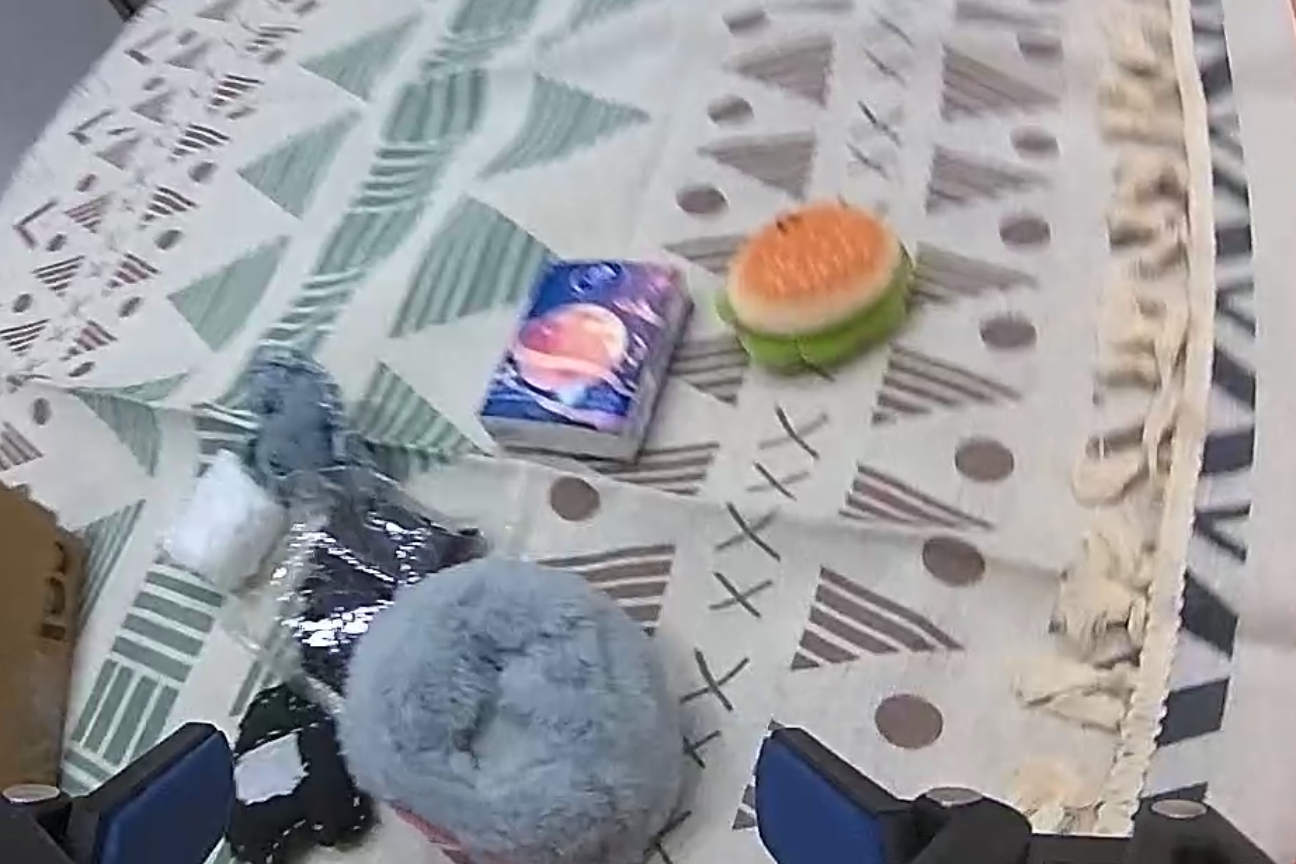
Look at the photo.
**Question:** If arms enter from the left and right edges of the photo and the nearer arm always does the grasp, should the right arm take the small black plush at (323, 807)?
**Answer:** no

**Question:** If a pan meant to centre the small black plush at (323, 807) went the wrong way, which edge of the view would the small black plush at (323, 807) drift toward, left or right?
**Answer:** left

